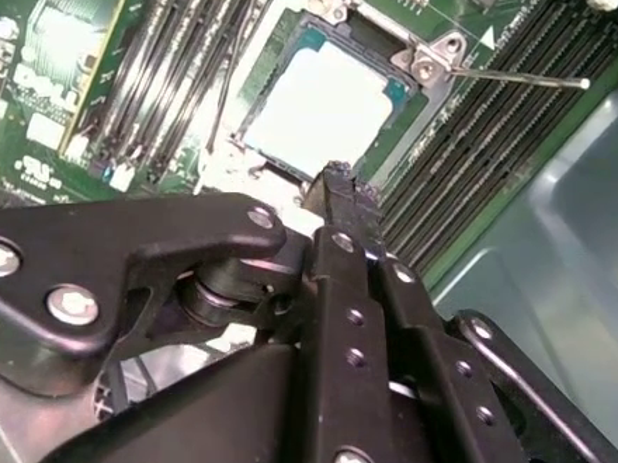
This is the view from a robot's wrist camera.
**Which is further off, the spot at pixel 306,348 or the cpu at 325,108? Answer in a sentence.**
The cpu at 325,108 is more distant.

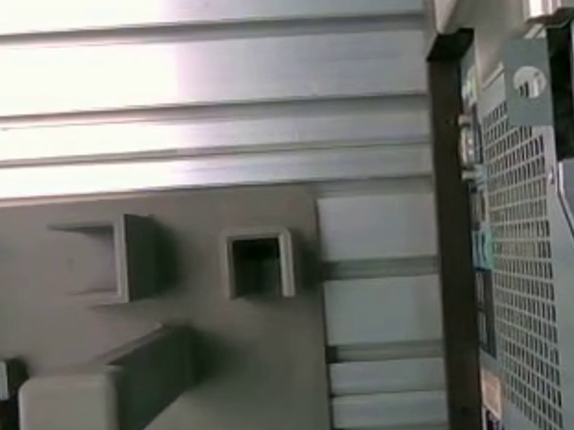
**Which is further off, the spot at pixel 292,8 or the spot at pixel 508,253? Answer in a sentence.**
The spot at pixel 292,8 is more distant.

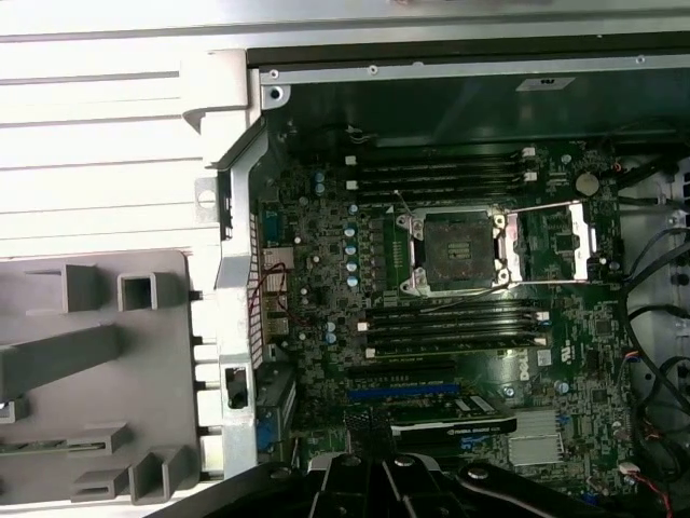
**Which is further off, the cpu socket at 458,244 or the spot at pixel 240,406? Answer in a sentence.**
The cpu socket at 458,244 is more distant.

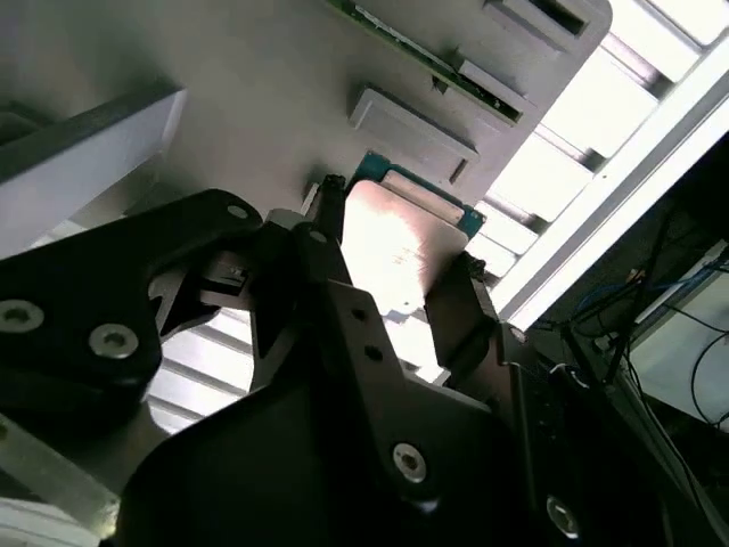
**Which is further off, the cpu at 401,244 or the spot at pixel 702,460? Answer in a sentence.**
The spot at pixel 702,460 is more distant.

